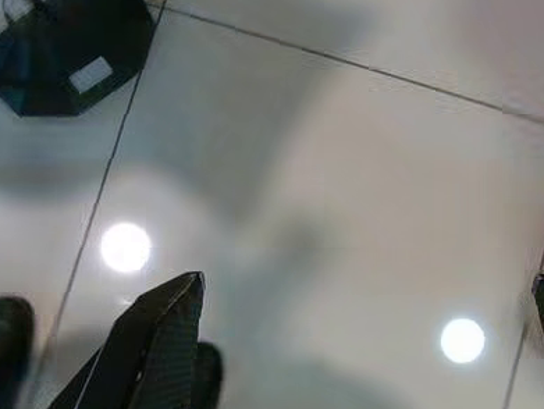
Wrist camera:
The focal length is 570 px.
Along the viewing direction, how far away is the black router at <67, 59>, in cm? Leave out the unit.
73
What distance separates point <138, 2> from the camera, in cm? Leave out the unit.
75
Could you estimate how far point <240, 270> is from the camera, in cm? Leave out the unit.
73
